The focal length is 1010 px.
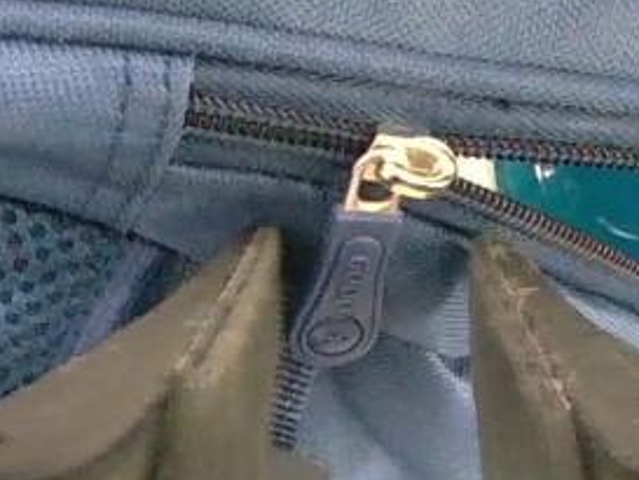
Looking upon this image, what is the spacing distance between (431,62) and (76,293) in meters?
0.059

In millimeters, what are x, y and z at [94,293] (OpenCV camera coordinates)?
(-31, 7, 146)

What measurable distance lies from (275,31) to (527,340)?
5.0 centimetres

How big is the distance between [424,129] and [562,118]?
0.061ft

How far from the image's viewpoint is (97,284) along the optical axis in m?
0.145

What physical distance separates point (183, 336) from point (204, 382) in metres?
0.011

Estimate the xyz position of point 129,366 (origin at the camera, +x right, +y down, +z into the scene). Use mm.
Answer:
(-17, 11, 95)

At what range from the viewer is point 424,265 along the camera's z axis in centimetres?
15.0

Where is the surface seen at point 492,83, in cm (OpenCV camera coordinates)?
(2.2, -2.0, 12.8)

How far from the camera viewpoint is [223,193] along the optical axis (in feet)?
0.456

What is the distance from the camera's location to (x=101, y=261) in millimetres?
144

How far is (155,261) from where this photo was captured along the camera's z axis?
14.8cm

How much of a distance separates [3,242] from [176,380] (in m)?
0.056

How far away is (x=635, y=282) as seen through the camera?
0.166m

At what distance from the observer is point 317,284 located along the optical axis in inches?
5.65

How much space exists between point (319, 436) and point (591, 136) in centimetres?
6.7

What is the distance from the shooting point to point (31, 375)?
0.146 m

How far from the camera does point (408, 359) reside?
0.162 metres
